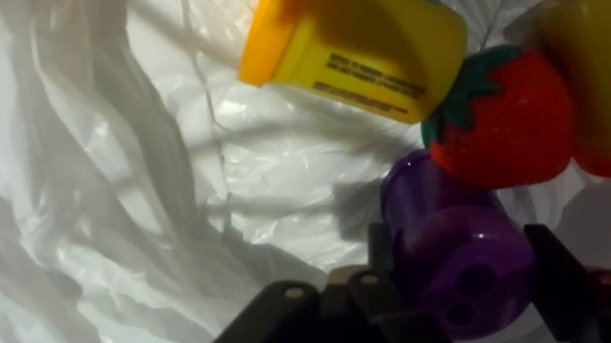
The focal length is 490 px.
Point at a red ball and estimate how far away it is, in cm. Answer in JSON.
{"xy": [515, 123], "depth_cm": 13.9}
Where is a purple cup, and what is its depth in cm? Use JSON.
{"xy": [468, 271], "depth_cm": 14.0}
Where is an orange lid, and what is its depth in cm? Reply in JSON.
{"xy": [279, 16], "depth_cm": 12.2}
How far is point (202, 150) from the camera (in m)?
0.183
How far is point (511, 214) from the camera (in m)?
0.203
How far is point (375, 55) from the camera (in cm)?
13.3
